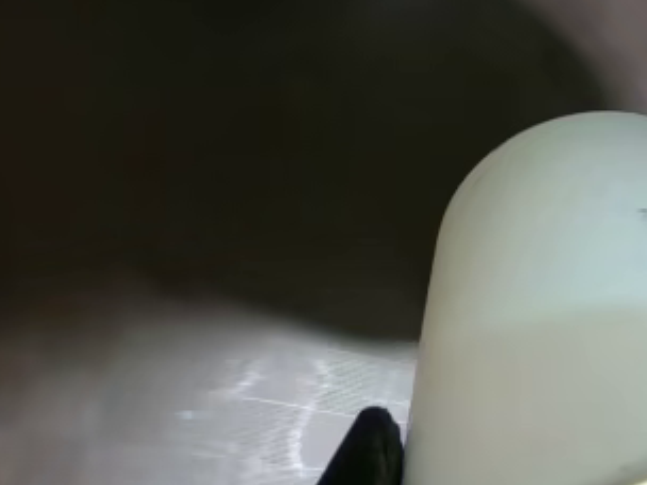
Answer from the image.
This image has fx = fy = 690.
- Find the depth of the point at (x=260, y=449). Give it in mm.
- 142 mm
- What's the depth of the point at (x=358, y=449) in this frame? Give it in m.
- 0.081 m
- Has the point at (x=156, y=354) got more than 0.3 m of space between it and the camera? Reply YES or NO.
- NO
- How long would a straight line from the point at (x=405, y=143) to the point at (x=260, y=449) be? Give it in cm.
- 6.7 cm
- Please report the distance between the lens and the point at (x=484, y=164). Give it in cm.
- 13.2 cm
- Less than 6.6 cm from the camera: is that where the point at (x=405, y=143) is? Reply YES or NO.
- NO
